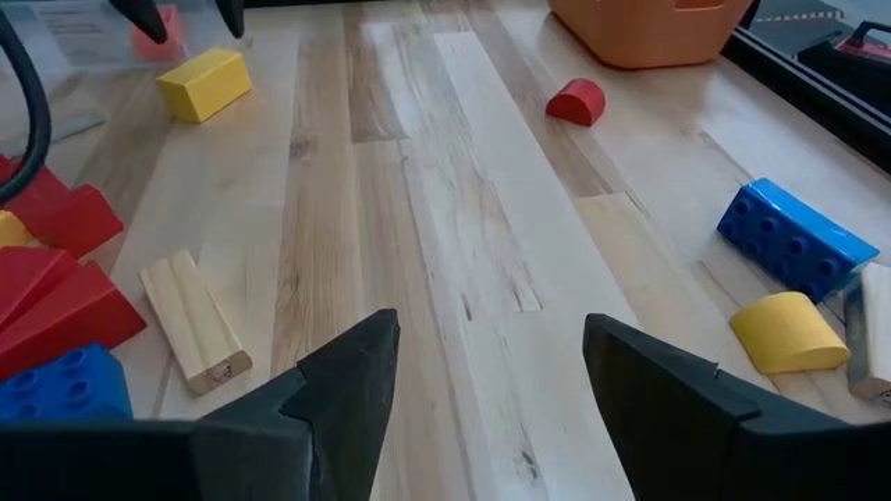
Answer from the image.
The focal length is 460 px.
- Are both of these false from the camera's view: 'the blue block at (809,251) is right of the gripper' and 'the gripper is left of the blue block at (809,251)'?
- No.
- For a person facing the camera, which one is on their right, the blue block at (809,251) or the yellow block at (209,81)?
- The yellow block.
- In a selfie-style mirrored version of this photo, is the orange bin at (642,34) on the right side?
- No.
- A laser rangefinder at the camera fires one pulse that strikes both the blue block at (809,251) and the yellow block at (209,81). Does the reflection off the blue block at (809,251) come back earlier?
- Yes.
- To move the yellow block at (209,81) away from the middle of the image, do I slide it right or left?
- Left.
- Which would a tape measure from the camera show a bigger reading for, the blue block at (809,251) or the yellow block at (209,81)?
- The yellow block.
